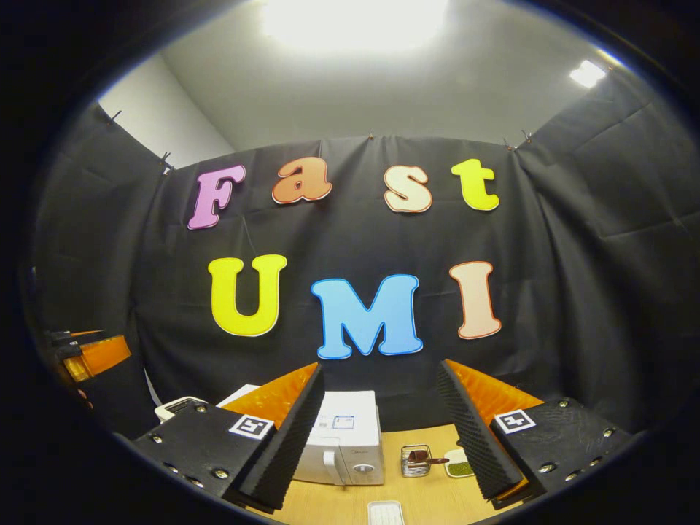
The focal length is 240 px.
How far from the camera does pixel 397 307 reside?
71.6 centimetres

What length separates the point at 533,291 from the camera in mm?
654

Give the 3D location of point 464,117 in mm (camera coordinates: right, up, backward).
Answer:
(1014, 1579, -1586)

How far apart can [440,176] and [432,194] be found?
4.64 inches

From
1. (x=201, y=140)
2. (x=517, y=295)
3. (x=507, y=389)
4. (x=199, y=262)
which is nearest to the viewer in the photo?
(x=507, y=389)

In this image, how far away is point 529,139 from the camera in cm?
70.0

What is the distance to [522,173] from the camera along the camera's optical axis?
775mm

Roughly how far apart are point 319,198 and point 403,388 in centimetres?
78.6

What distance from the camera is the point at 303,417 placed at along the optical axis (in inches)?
3.58

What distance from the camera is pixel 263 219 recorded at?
0.791 meters

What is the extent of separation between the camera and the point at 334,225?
0.780m

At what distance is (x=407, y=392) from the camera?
2.083 feet

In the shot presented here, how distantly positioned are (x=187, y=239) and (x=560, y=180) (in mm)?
1528

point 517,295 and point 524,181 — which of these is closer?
point 517,295

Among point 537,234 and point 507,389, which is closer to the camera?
point 507,389

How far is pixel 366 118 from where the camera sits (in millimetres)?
1769

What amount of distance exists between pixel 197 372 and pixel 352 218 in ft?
2.941

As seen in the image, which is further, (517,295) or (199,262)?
(199,262)

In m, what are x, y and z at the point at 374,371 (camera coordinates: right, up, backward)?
(0.070, -0.394, -0.668)

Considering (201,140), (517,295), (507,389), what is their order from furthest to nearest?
(201,140) → (517,295) → (507,389)

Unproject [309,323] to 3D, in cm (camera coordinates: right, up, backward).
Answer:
(-13.1, -21.7, -71.1)

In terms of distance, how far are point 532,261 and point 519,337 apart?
332 mm

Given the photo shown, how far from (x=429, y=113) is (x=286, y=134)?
54.46 inches
